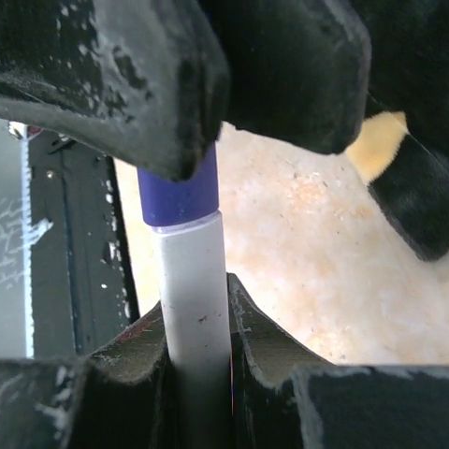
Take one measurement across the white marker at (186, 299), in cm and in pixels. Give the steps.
Real span: about 1.4 cm
Opposite edges: (161, 302), (226, 296)
Span in the image = sqrt((226 - 161)^2 + (302 - 296)^2) = 65 px
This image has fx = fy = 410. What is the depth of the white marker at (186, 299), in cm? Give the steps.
Distance = focal length * real span / span in the image = 410 * 1.4 / 65 = 8.8 cm
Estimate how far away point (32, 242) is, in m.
0.451
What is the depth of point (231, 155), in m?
0.374
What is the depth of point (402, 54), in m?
0.216
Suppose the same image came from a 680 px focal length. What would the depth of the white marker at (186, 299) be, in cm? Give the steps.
Distance = focal length * real span / span in the image = 680 * 1.4 / 65 = 14.6 cm
